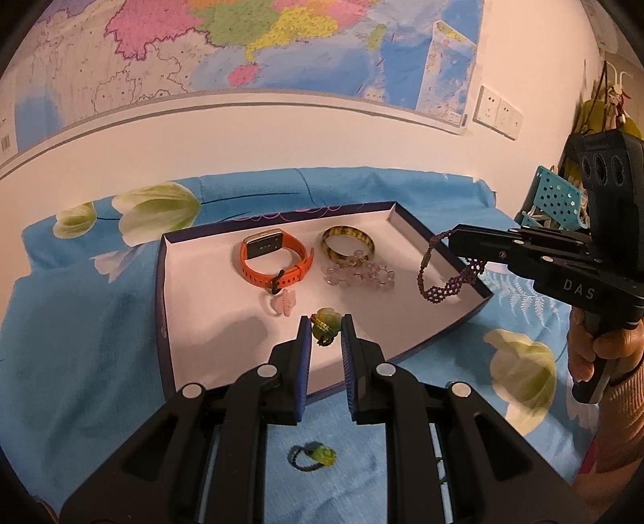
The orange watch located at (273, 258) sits 248 millimetres from the camera.
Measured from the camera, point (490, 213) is 464 millimetres away.
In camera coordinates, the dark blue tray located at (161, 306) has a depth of 158 millimetres.
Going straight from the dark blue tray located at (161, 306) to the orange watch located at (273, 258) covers 122 millimetres.
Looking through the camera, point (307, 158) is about 332 millimetres away.
